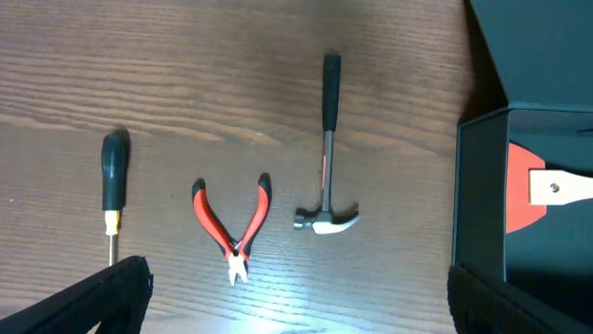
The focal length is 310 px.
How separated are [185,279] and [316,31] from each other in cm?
29.1

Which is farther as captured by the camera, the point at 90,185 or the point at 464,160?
the point at 90,185

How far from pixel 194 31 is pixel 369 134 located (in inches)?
8.47

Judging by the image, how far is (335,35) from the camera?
32.4 centimetres

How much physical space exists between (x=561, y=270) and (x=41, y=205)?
0.538m

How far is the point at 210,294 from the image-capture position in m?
0.310

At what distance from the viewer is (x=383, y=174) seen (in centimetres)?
31.5

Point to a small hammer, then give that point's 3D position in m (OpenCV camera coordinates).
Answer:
[326, 167], at (0.030, 0.001, 0.314)

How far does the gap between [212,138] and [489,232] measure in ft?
0.889

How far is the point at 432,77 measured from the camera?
320 mm

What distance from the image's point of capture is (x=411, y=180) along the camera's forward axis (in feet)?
1.032

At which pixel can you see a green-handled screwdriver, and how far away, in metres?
(113, 186), 0.305 metres

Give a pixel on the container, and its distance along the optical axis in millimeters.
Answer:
[482,186], 263 millimeters

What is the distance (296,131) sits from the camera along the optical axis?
319mm

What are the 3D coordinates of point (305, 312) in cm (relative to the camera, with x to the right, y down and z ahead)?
(0.9, 14.7, 30.8)

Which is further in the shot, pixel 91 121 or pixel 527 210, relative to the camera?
pixel 91 121

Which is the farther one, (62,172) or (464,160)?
(62,172)

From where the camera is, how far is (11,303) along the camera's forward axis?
1.025 ft

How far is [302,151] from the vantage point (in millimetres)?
318

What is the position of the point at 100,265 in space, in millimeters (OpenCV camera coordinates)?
(-201, 101, 314)
